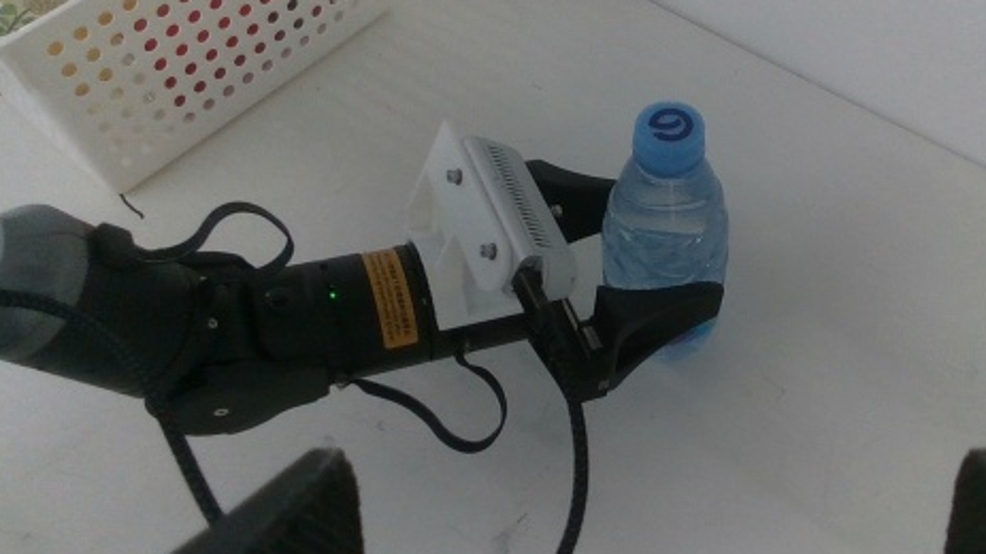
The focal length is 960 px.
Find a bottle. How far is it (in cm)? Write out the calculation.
Location: (667, 226)
Opposite edges: (612, 196), (722, 196)
Span in the image = 722 - 612 = 110 px
Physical span ≈ 5.3 cm
Depth = focal length · physical span / span in the image = 960 · 5.3 / 110 = 46.3 cm
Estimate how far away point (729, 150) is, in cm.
64.5
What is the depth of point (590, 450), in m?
0.53
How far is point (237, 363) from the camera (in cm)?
39.2
